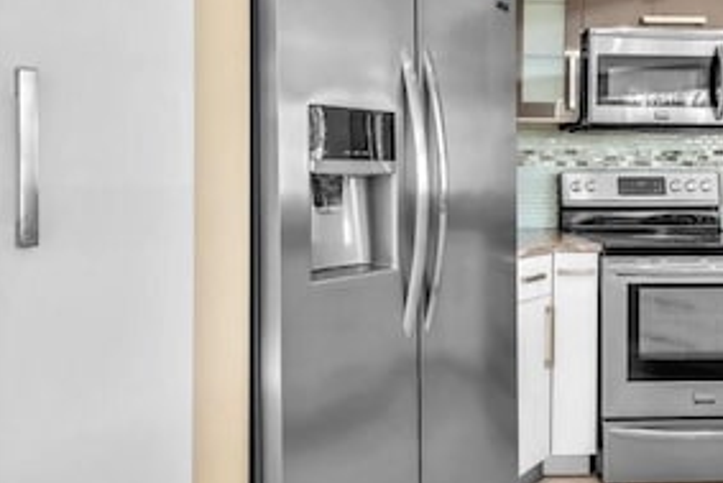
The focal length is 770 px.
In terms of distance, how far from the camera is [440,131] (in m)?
1.88

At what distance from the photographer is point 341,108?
65.8 inches

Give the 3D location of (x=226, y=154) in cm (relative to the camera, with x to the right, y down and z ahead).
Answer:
(-26, -17, 152)

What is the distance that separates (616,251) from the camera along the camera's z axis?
2.76 meters

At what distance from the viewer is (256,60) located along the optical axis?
1.57 m

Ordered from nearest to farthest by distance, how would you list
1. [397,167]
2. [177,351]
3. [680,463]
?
[177,351] → [397,167] → [680,463]

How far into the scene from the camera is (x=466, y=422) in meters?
2.10

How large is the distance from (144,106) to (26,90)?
21 centimetres

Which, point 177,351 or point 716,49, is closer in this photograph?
point 177,351

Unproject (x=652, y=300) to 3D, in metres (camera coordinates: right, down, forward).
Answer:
(1.08, 0.21, 2.76)

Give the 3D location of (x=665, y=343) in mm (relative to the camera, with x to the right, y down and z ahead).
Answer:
(1133, 374, 2776)

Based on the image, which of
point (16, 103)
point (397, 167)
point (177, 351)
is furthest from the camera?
point (397, 167)

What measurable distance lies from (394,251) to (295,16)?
0.59 metres

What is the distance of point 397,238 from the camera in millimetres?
1810

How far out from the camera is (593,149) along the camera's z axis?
3385mm

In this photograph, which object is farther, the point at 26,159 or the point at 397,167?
the point at 397,167

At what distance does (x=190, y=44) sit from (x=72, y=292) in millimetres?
477

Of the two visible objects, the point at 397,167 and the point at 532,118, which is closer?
the point at 397,167

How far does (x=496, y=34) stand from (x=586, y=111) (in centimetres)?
101

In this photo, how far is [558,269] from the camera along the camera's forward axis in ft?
9.12

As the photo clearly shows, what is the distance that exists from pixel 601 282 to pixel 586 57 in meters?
0.94

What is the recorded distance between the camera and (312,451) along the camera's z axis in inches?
64.9

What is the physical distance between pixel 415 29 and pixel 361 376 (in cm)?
83
